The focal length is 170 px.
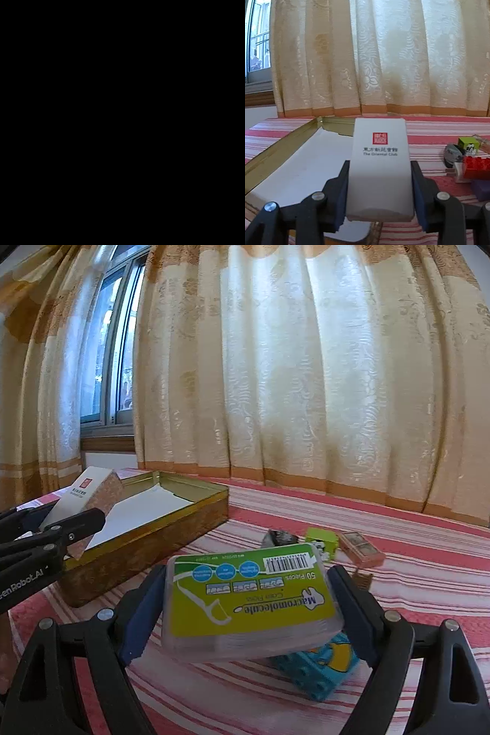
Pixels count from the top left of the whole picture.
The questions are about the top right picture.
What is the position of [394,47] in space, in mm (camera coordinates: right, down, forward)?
(86, -251, 500)

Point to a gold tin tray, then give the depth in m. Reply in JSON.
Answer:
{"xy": [259, 168], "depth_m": 0.210}

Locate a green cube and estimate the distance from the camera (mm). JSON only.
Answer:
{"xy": [468, 144], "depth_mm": 281}

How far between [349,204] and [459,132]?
1.383 feet

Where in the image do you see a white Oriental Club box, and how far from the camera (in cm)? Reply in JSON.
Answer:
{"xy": [381, 166], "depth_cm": 10.3}

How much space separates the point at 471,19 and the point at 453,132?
0.435 m

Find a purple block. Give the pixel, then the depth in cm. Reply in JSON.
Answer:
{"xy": [486, 188], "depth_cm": 16.7}

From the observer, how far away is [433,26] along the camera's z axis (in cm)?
45.7

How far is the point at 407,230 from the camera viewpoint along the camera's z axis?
0.487ft

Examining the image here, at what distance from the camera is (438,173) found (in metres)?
0.247

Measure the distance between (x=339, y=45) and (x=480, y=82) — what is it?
52.6 centimetres

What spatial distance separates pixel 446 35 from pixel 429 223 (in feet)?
1.874

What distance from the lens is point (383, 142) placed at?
11.5 centimetres

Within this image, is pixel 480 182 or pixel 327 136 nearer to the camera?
pixel 480 182

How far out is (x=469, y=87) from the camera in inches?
20.42

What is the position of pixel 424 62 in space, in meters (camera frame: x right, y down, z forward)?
(0.181, -0.197, 0.485)

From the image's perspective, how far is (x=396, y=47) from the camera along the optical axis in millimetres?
496

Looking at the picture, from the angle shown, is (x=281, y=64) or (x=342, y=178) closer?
(x=342, y=178)

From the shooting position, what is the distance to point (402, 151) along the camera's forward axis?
0.110 metres

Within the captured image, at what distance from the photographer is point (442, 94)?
538mm

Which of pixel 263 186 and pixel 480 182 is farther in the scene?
pixel 263 186

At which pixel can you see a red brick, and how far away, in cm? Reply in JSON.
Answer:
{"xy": [483, 167], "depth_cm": 18.6}
